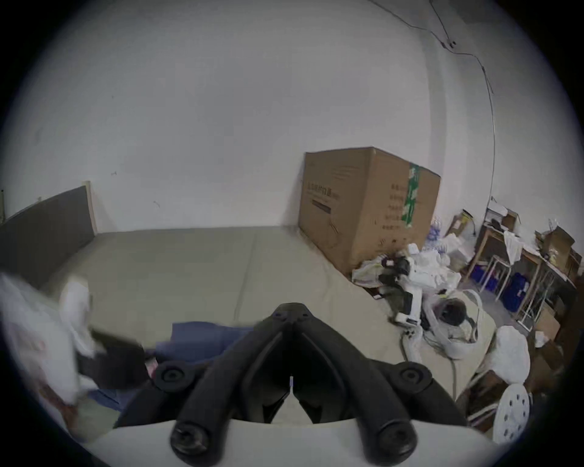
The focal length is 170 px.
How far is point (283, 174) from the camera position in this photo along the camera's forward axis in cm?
102.1

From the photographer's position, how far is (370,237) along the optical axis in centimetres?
61.6

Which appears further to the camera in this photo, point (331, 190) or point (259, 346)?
point (331, 190)

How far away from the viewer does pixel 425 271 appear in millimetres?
430

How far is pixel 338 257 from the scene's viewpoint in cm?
70.3

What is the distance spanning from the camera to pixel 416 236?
71.0 centimetres

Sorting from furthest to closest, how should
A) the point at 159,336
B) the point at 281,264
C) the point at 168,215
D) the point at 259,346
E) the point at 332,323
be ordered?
the point at 168,215
the point at 281,264
the point at 332,323
the point at 159,336
the point at 259,346

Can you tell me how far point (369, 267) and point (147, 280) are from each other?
31.89 inches

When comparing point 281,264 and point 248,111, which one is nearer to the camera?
point 281,264

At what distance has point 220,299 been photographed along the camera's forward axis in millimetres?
453

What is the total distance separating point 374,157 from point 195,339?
2.393ft

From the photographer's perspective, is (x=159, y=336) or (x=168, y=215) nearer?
(x=159, y=336)

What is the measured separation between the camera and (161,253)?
63.0 centimetres

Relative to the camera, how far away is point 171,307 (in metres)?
0.381

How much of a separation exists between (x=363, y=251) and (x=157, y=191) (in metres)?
1.138

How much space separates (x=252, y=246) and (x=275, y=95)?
880 mm

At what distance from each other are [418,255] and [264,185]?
0.880 meters

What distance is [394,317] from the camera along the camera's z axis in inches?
17.21

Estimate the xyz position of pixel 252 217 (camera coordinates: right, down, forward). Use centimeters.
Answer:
(-24.4, -10.1, 106.3)

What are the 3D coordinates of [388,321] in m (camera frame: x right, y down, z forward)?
(0.292, 0.263, 0.424)

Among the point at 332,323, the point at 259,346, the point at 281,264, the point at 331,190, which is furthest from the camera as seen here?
the point at 331,190

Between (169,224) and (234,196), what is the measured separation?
1.497 feet

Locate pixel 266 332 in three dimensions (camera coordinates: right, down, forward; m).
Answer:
(-0.013, 0.049, 0.076)
